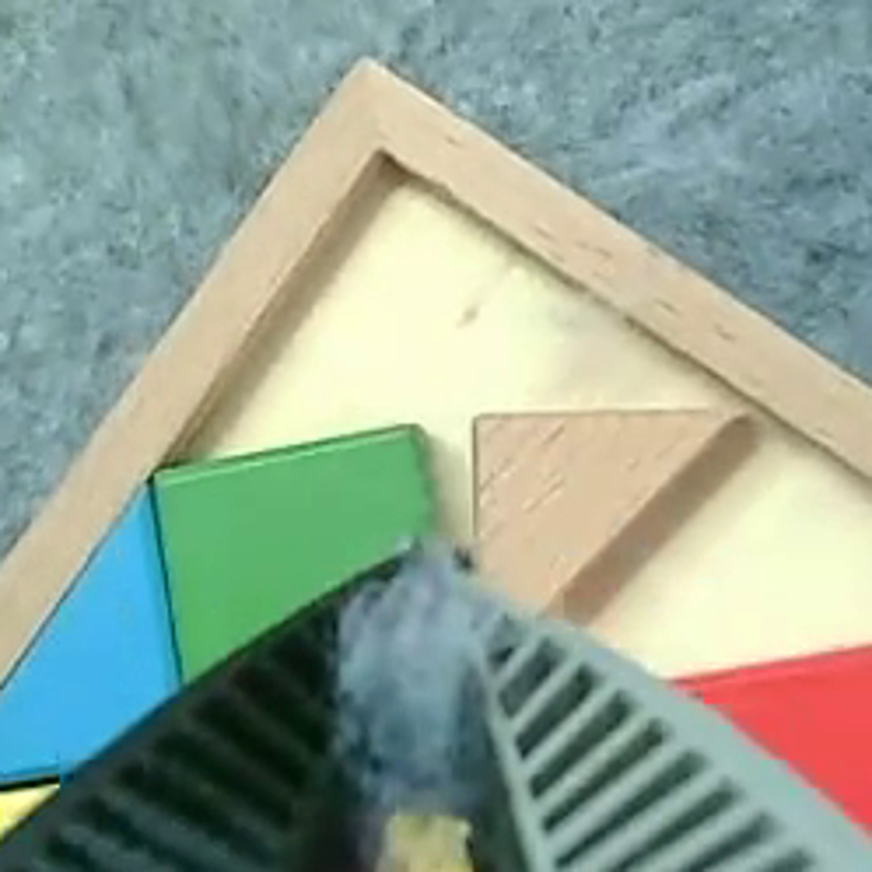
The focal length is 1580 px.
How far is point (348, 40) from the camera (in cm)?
21.6
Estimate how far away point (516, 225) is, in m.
0.208
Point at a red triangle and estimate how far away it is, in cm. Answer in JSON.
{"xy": [859, 716], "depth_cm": 18.9}
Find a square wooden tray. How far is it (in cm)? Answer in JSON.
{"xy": [789, 358], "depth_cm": 19.9}
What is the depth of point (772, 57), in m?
0.209
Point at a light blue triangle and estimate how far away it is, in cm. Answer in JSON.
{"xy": [82, 677], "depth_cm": 20.3}
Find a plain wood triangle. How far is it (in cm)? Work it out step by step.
Location: (579, 492)
Endpoints: (614, 411), (614, 590)
Span in pixels = 590 − 411 = 179 px
True span ≈ 2.3 cm
Distance = focal length × true span ÷ span in pixels = 1580 × 2.3 ÷ 179 = 20.3 cm
